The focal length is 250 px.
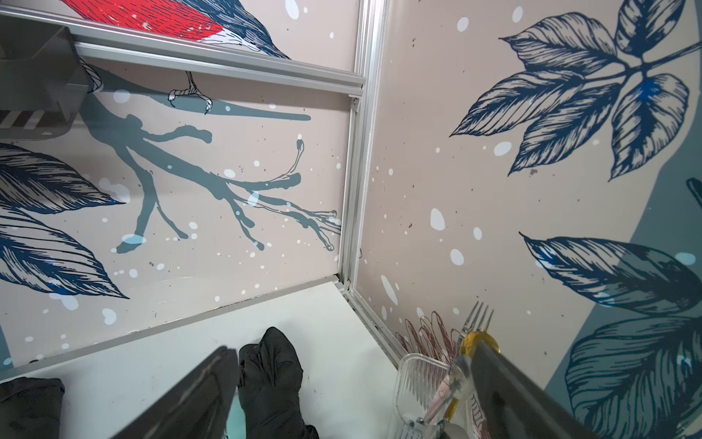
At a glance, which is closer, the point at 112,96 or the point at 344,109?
the point at 112,96

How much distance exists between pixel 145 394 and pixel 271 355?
0.180 metres

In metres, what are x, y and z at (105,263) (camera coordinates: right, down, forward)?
(-0.410, 0.072, 0.408)

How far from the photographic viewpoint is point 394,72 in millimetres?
437

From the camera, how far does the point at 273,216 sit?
54.5 centimetres

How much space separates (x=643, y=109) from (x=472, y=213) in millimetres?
176

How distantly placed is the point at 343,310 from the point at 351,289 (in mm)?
135

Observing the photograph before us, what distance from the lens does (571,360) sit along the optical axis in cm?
26.7

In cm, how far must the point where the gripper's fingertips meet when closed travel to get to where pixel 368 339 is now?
40.6

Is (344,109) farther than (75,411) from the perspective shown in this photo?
Yes

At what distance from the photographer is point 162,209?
429 mm

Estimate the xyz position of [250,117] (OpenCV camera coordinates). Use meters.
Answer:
(-0.185, -0.169, 0.449)

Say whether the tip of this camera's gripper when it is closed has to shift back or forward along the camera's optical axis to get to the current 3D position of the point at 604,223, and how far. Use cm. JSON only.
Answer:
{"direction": "forward", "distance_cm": 13.5}

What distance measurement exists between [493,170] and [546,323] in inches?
7.01

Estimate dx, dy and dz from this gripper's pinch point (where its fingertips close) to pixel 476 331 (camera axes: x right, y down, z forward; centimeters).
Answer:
(15.2, 8.0, 20.5)

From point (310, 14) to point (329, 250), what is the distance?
0.473 meters

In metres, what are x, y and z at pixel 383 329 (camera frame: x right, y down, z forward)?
(0.071, 0.236, 0.552)

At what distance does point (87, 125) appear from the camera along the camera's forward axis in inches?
13.61

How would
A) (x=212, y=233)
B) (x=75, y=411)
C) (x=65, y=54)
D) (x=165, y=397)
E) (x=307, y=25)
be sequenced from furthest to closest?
(x=212, y=233)
(x=307, y=25)
(x=75, y=411)
(x=65, y=54)
(x=165, y=397)

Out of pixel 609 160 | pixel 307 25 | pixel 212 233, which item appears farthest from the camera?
pixel 212 233

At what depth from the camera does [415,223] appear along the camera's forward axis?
17.42 inches

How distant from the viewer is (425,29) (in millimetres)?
372

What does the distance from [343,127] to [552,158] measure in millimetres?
392

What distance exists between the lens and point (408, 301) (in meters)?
0.487

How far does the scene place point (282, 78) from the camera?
396 mm

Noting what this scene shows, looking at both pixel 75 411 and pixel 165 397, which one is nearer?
pixel 165 397

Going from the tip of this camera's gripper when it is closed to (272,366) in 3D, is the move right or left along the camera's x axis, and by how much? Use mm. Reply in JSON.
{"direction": "left", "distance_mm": 108}
